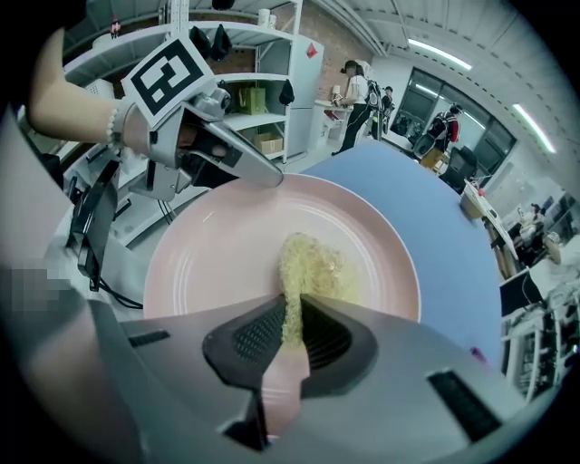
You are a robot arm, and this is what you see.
(1) Using depth, how far is the spot at pixel (x=401, y=257) from the sponge at (x=314, y=265)? (in centimetres) A rough figure will do. Just the number.
Solution: 10
(2) Figure out whether the spot at pixel (x=324, y=288) or the spot at pixel (x=291, y=230) is nearer the camera.
Solution: spot at pixel (x=324, y=288)
(3) Which has the lower depth value, the spot at pixel (x=386, y=212) or the spot at pixel (x=315, y=249)?
Solution: spot at pixel (x=315, y=249)
(4) Is the camera more than 20 centimetres away from the sponge at (x=314, y=265)?
Solution: No
(5) how far apart the spot at pixel (x=386, y=212) and the spot at pixel (x=315, y=249)
(in centimetres) A rough figure will do. Just the number.
Solution: 16
